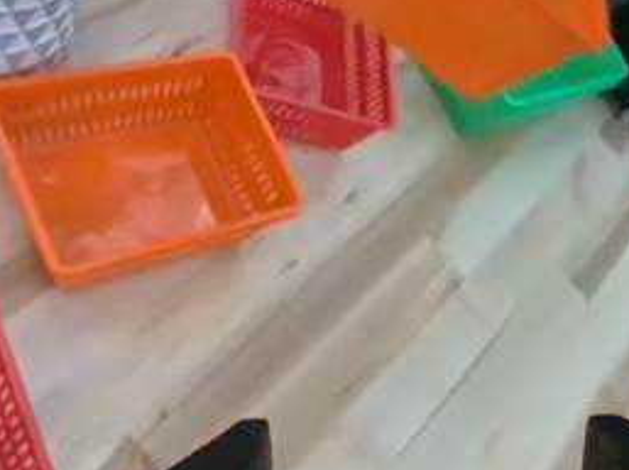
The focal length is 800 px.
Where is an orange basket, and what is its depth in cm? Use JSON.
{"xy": [148, 175], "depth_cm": 50.8}
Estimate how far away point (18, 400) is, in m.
0.373
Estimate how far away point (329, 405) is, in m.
0.513
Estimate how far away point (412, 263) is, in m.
0.585
